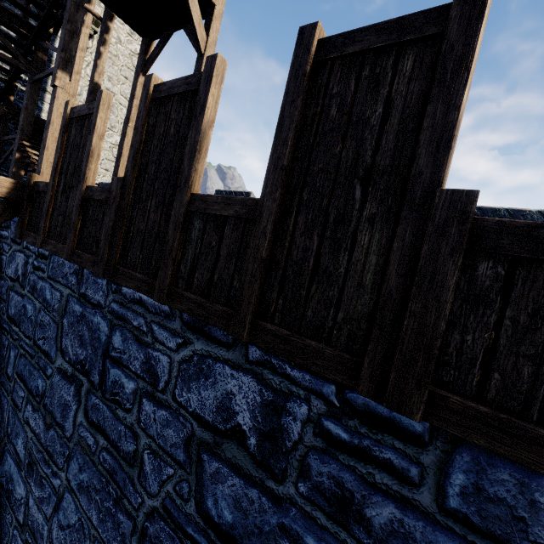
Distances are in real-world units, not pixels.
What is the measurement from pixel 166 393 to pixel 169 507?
34.7 inches

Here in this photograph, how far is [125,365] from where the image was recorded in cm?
276

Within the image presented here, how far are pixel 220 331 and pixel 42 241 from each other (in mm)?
3666

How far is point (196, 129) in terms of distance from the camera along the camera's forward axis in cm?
237

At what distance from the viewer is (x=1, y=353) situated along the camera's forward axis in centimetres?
473

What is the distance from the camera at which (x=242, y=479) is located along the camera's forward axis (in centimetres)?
189

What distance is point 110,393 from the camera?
2844 mm

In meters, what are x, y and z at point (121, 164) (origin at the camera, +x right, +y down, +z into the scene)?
(-4.70, -3.35, 8.48)

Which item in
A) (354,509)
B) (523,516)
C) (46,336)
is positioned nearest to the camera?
(523,516)

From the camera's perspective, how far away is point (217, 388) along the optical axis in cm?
209

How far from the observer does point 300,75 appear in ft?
6.07

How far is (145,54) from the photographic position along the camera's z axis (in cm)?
836

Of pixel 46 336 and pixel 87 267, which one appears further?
pixel 46 336

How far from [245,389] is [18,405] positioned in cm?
440

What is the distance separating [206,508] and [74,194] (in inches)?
155

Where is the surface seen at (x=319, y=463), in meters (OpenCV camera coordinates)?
(0.28, 1.14, 1.62)

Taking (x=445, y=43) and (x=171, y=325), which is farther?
(x=171, y=325)

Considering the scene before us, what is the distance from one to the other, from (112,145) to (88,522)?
16463mm

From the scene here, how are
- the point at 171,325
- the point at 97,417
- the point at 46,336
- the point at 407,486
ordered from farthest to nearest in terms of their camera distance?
the point at 46,336 > the point at 97,417 > the point at 171,325 > the point at 407,486

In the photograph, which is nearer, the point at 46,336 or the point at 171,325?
the point at 171,325

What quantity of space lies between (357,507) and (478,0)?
2.68m

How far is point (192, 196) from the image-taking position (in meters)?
2.35

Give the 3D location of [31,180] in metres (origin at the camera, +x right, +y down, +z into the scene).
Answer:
(-3.97, -1.51, 4.48)
